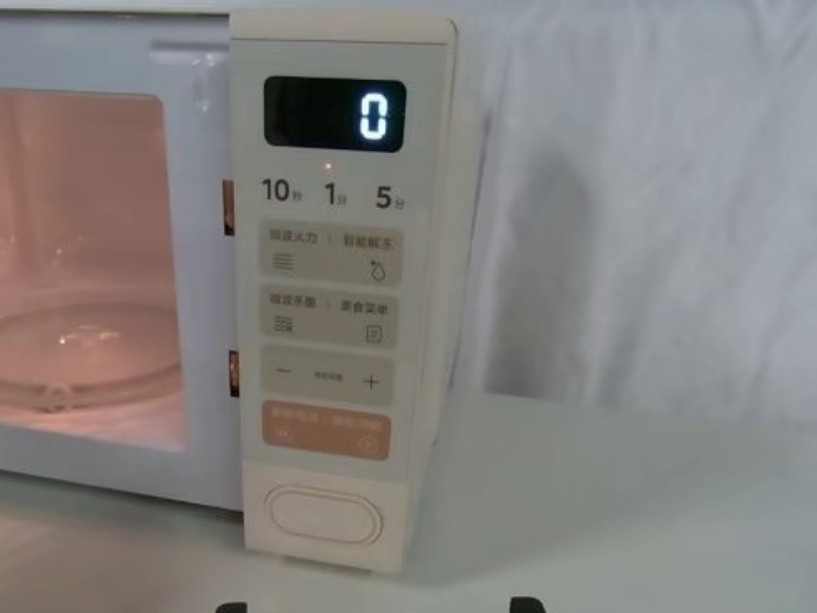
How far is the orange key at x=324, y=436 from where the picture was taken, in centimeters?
29.5 centimeters
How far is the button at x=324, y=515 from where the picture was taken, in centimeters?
31.4 centimeters
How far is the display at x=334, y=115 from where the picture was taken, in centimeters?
23.7 centimeters
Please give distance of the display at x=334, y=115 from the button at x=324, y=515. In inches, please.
7.0 inches
